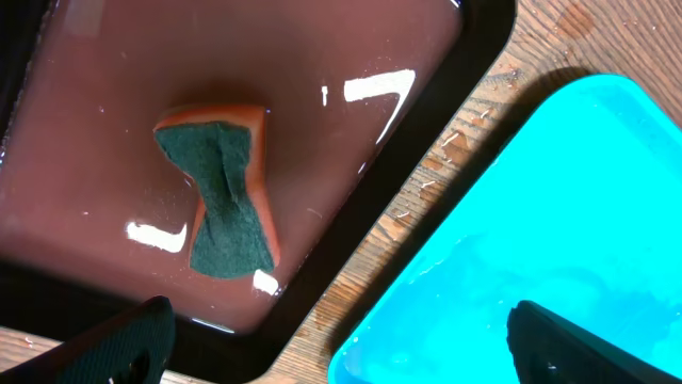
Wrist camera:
The left-right offset of the tray at (x=533, y=213) with respect to the end effector is 137 millimetres right.
Depth-wise, along the approach, the tray at (x=533, y=213) lies in front of the fingers by 144 millimetres.
